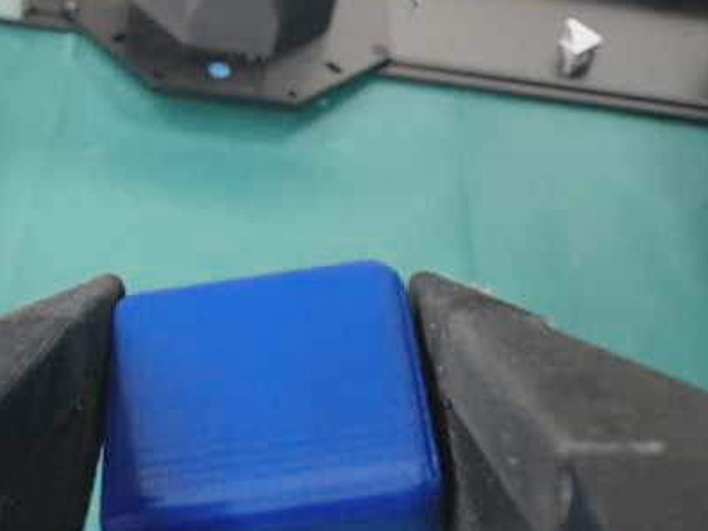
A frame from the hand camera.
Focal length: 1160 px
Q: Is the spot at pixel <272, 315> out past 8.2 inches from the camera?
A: No
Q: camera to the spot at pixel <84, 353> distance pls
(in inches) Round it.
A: 5
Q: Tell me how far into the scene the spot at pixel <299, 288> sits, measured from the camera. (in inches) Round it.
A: 6
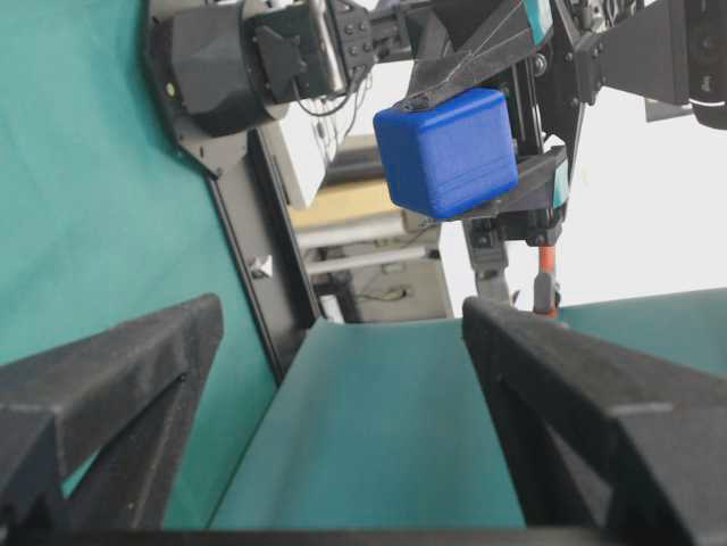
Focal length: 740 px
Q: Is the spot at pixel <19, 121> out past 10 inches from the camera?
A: Yes
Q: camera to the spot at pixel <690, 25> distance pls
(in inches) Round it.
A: 13
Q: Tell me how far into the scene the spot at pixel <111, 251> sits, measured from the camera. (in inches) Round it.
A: 22
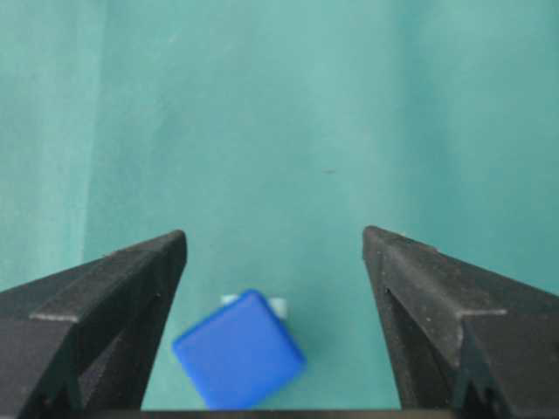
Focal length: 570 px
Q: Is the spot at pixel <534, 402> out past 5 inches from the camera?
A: No
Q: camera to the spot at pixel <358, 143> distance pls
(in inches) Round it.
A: 11
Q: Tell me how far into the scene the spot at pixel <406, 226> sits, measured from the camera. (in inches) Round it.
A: 11
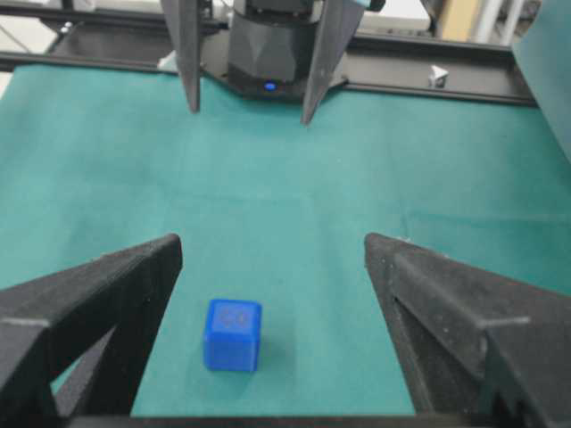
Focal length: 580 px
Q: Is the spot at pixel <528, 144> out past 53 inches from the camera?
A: No
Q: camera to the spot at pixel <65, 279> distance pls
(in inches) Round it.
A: 4
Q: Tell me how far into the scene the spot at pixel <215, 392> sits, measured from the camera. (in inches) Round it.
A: 16
